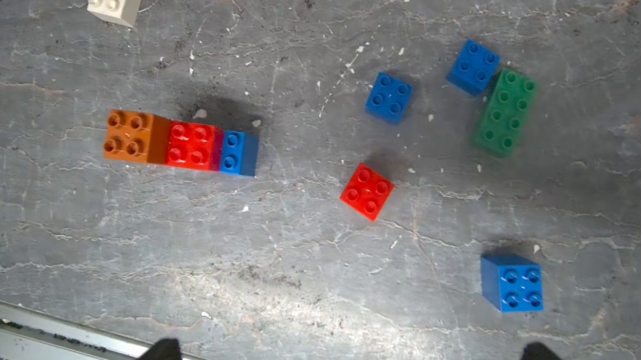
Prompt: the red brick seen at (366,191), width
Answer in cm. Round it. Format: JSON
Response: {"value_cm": 3}

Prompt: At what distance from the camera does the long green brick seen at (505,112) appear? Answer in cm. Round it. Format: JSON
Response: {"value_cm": 29}

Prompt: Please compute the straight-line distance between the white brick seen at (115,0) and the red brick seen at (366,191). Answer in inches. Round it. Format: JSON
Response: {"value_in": 10}

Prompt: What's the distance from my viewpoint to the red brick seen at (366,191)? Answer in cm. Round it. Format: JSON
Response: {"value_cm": 27}

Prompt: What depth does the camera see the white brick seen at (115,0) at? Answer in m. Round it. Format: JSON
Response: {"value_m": 0.30}

